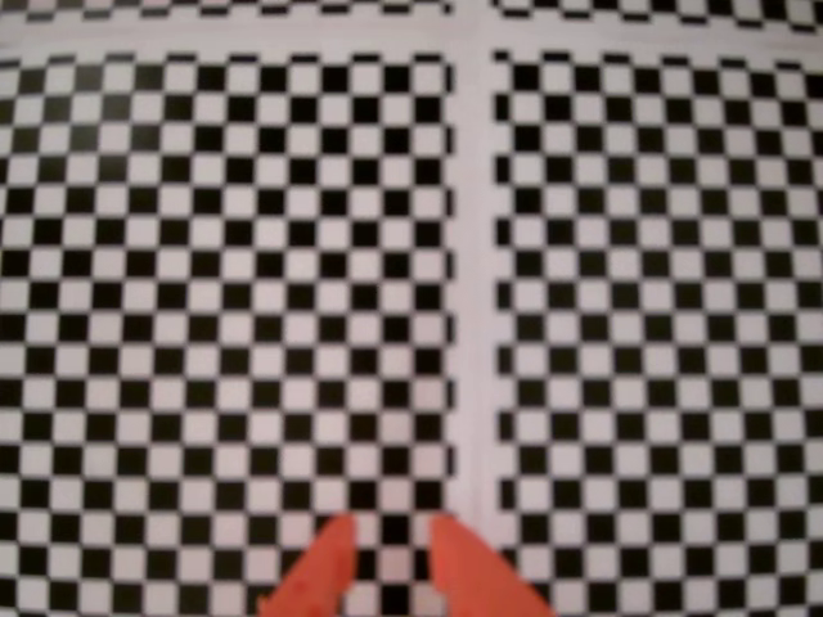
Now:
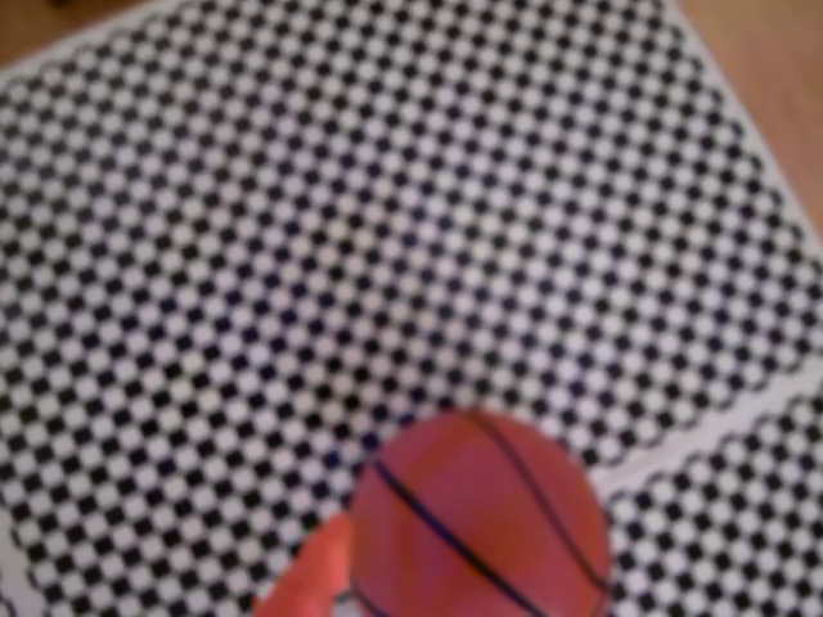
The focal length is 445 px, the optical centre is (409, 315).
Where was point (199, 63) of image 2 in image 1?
out of view
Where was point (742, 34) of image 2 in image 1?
out of view
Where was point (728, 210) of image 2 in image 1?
out of view
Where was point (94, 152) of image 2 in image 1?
out of view
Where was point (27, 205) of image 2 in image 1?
out of view
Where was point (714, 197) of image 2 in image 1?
out of view
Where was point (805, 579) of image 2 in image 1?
out of view
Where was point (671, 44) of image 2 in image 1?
out of view
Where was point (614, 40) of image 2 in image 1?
out of view
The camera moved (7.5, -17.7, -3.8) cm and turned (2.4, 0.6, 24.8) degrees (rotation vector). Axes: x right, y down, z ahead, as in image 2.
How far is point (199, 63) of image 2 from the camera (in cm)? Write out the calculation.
Same point in image 1: out of view, so can't triangulate
Estimated depth ≈ 16.7 cm
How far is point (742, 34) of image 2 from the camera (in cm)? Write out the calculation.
Same point in image 1: out of view, so can't triangulate
Estimated depth ≈ 17.2 cm
